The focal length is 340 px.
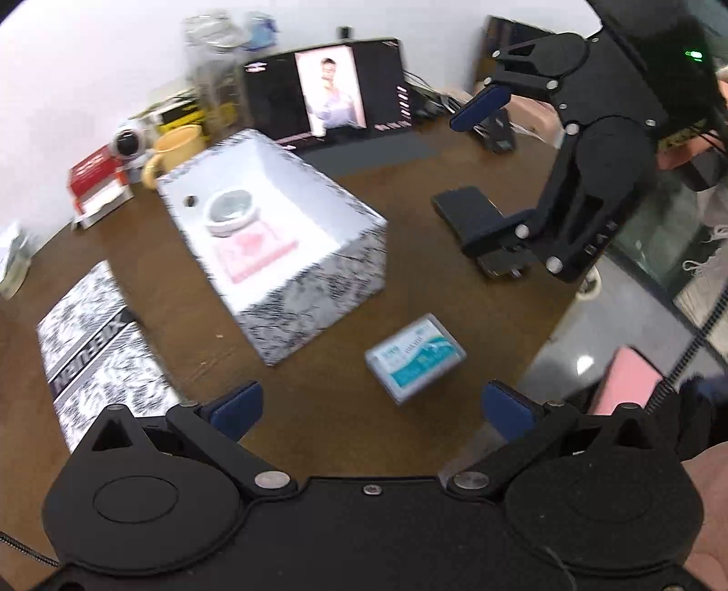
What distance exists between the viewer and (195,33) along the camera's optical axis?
1.183 feet

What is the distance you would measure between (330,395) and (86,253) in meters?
0.512

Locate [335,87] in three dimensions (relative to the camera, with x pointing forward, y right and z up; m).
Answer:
(0.499, -0.065, 0.365)

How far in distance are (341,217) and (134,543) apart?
350 millimetres

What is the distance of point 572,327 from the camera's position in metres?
1.211

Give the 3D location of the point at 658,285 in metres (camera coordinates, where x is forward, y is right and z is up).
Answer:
(1.273, 1.452, 0.069)

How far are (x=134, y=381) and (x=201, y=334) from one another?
0.097 metres

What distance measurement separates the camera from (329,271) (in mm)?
287

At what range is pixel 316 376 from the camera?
31.8 centimetres

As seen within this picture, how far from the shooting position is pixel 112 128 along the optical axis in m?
0.476

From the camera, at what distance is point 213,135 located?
0.549 m

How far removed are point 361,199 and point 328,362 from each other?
9.89 inches

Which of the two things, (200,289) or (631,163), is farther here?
(200,289)

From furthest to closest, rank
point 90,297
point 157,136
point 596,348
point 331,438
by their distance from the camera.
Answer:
point 596,348
point 157,136
point 90,297
point 331,438

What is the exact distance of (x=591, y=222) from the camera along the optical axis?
0.440ft

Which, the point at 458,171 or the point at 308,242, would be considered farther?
the point at 458,171

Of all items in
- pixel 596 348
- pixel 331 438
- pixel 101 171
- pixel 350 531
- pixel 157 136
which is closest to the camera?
pixel 350 531

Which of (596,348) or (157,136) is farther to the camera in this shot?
(596,348)

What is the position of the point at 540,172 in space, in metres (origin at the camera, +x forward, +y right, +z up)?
(0.522, 0.296, 0.224)

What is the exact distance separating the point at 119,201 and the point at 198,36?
33.7 centimetres

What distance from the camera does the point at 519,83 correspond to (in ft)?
0.574

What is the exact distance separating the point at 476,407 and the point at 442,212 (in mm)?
259

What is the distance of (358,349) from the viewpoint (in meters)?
0.334
